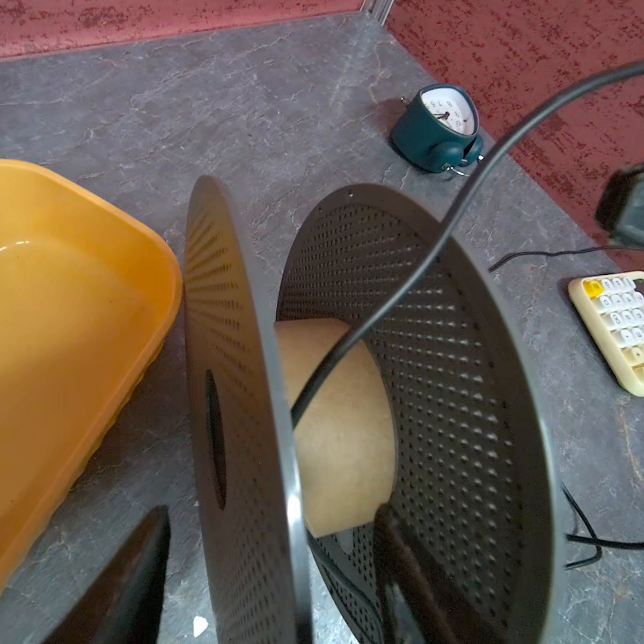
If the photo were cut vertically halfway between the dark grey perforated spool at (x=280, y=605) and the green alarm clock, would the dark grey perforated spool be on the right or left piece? left
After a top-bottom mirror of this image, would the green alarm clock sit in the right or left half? right
